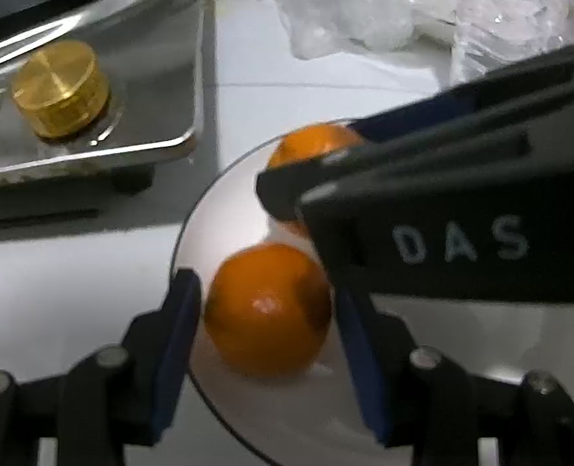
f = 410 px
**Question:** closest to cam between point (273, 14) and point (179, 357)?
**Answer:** point (179, 357)

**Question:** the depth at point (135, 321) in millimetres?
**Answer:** 92 mm

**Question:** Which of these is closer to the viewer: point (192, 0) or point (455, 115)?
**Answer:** point (455, 115)

